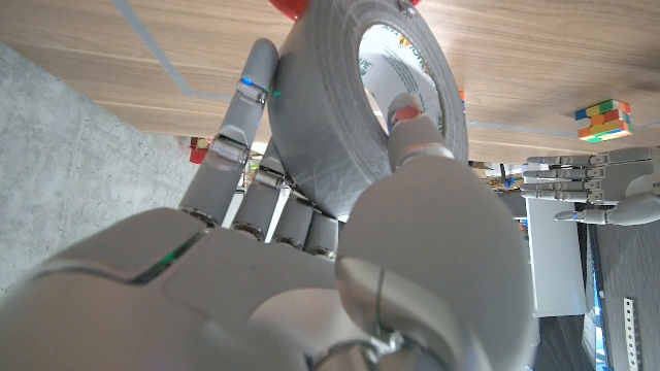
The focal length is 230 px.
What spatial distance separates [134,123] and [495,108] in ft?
2.87

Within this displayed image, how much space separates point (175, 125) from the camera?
0.61m

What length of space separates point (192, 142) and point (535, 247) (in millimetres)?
2249

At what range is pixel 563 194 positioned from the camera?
1.436 ft

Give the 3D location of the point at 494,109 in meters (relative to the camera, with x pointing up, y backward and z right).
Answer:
(0.162, -0.491, 0.363)

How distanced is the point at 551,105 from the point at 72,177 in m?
1.00

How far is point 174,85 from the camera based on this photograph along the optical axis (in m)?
0.43

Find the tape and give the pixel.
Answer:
(340, 103)

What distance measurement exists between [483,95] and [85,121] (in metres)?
0.83

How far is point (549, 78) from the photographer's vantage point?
0.39 meters

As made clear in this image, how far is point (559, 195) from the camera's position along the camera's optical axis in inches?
17.42

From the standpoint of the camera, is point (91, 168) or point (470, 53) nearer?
point (470, 53)

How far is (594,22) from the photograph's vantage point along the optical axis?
0.28 meters

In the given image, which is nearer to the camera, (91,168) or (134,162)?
(91,168)

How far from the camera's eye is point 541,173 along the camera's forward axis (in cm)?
46.9

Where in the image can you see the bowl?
(292, 7)

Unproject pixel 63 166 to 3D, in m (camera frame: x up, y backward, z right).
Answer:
(0.045, -0.454, -0.521)

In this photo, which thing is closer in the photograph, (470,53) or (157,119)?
(470,53)

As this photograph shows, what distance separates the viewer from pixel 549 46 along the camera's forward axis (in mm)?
321
